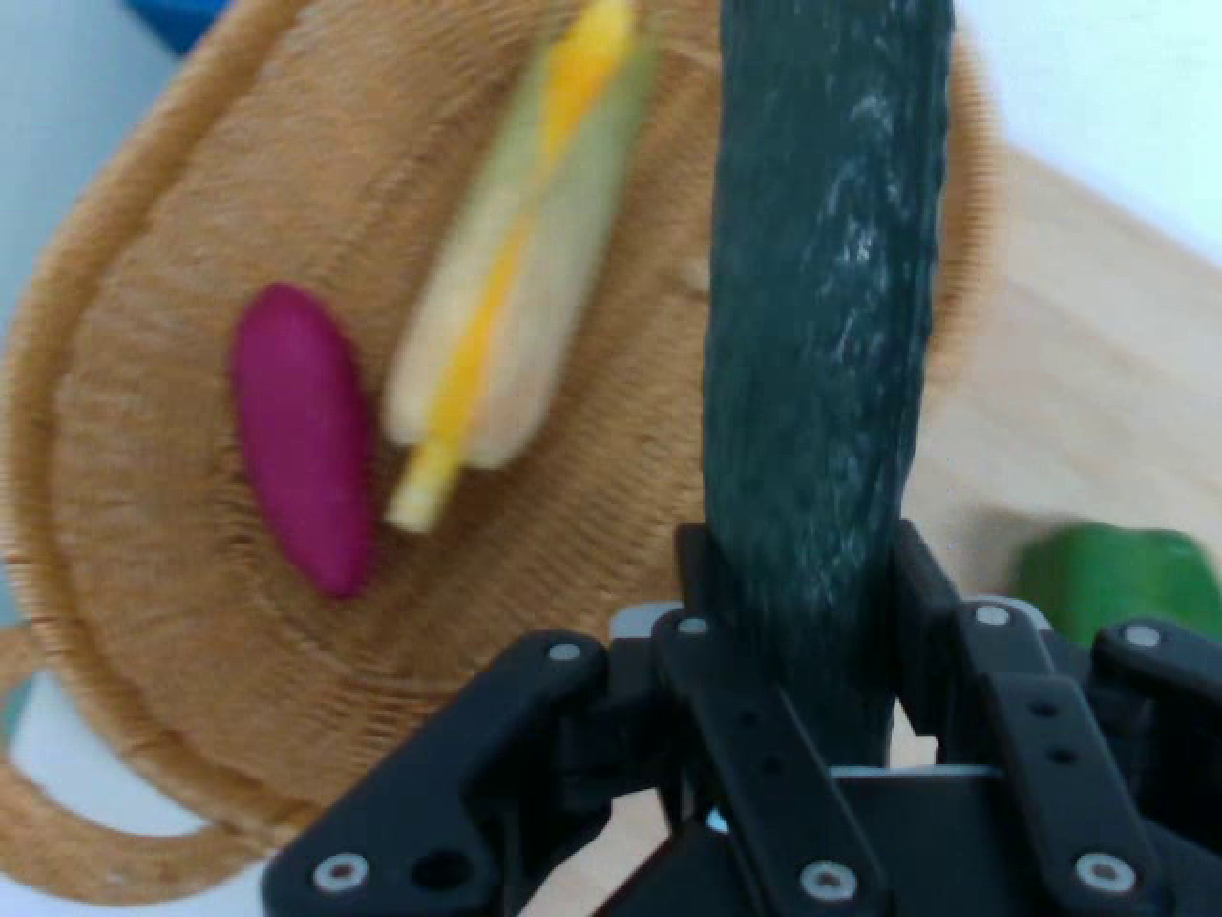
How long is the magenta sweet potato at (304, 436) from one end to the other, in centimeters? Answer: 11.1 centimeters
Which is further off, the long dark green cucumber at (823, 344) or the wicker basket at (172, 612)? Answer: the wicker basket
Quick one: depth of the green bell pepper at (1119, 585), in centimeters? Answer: 34.2 centimeters
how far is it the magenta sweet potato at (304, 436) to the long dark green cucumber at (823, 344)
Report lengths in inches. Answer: 10.6 inches
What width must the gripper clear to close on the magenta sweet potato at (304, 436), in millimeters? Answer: 46 millimeters
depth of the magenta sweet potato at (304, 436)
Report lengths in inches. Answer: 15.5 inches
